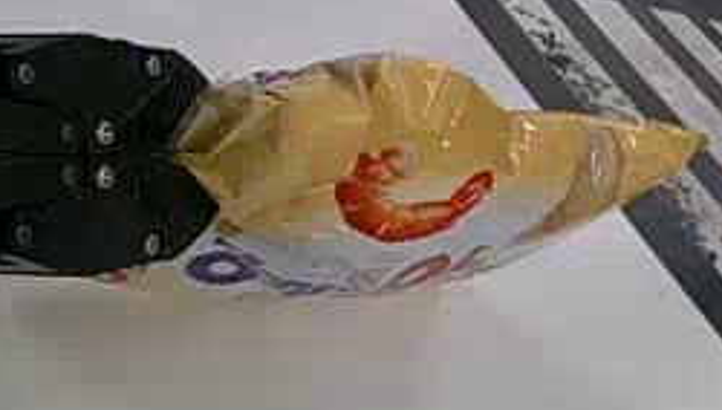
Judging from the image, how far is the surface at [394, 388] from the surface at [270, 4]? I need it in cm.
About 32.2cm
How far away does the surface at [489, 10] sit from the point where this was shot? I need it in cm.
About 258.6cm
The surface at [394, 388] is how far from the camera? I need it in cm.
About 33.7cm
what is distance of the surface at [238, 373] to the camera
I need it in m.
About 0.306m
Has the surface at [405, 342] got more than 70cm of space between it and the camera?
No
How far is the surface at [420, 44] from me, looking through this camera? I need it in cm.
About 57.7cm
